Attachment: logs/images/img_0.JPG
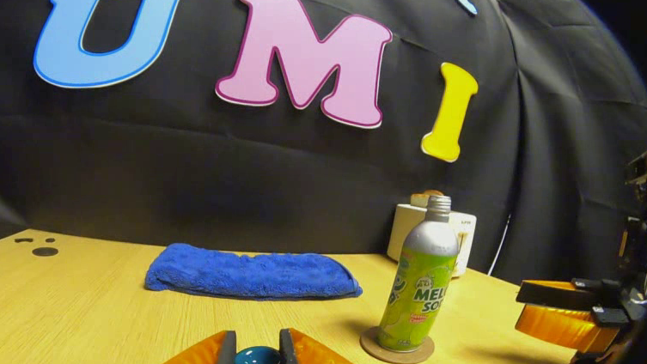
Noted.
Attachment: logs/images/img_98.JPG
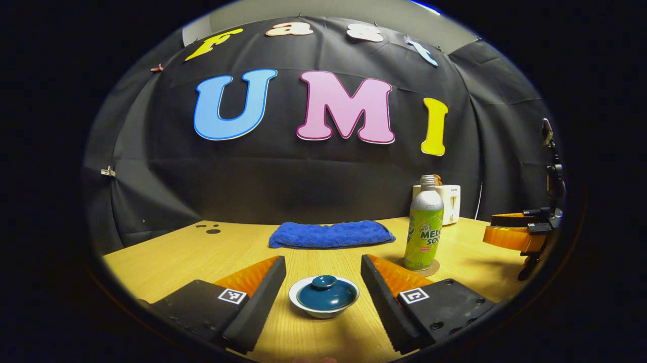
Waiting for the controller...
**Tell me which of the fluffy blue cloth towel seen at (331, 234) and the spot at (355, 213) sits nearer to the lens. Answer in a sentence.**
Between the spot at (355, 213) and the fluffy blue cloth towel seen at (331, 234), the nearer to the camera turns out to be the fluffy blue cloth towel seen at (331, 234).

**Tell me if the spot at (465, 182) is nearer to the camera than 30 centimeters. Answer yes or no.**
no

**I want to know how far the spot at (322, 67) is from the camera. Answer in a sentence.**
In this image, the depth of the spot at (322, 67) is roughly 51 centimeters.

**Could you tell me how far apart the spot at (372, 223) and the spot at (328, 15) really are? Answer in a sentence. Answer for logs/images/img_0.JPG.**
The distance from the spot at (372, 223) to the spot at (328, 15) is 60 centimeters.

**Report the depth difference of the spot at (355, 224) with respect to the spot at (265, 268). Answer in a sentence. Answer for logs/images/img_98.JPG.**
Taking the spot at (265, 268) as the reference, the spot at (355, 224) is farther away by 42 centimeters.

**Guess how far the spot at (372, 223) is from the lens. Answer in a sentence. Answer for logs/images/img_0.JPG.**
The picture puts the spot at (372, 223) at a depth of 72 centimeters.

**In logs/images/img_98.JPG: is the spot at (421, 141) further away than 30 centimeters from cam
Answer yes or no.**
yes

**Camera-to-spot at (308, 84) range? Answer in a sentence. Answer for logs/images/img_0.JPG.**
The spot at (308, 84) lies at roughly 56 centimeters from the camera.

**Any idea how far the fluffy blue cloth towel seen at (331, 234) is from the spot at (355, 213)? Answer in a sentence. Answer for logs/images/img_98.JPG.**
The direct distance between the fluffy blue cloth towel seen at (331, 234) and the spot at (355, 213) works out to 22 centimeters.

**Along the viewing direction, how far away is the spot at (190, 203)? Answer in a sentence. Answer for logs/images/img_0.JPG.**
The picture puts the spot at (190, 203) at a depth of 51 centimeters.

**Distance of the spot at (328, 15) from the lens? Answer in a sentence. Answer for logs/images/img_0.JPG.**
From the lens, the spot at (328, 15) is about 55 centimeters away.

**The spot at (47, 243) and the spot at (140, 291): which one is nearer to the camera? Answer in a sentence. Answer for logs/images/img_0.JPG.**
Between the spot at (47, 243) and the spot at (140, 291), the one more in the foreground is the spot at (140, 291).

